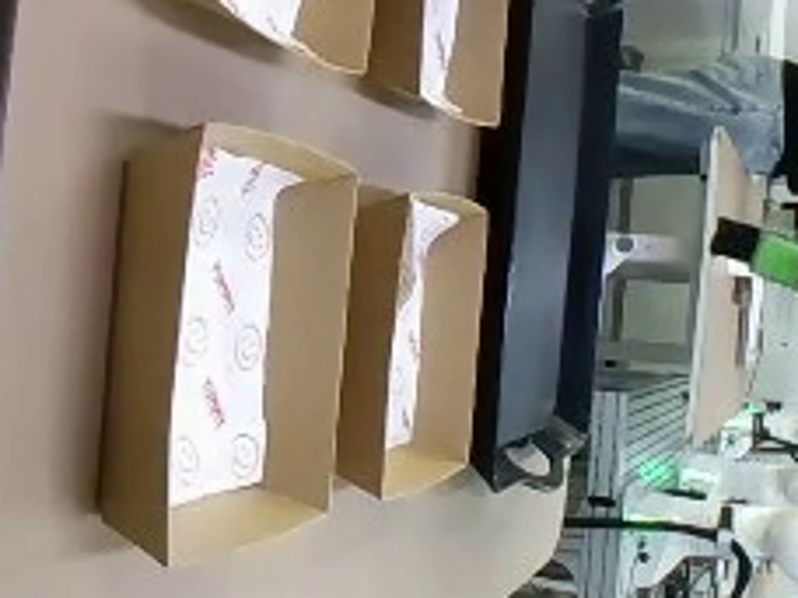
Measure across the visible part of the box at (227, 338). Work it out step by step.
Physical size ~ 15.6 cm
Endpoints: (210, 553), (244, 131)
Size in pixels = sqrt((244 - 210)**2 + (553 - 131)**2) = 423 px
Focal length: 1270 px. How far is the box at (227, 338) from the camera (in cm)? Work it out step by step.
Distance = focal length * physical size / size in pixels = 1270 * 15.6 / 423 = 46.8 cm
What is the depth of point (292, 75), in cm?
50.7
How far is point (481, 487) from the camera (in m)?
0.828
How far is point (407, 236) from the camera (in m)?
0.576
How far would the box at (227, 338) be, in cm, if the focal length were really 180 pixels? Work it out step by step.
Distance = focal length * physical size / size in pixels = 180 * 15.6 / 423 = 6.6 cm
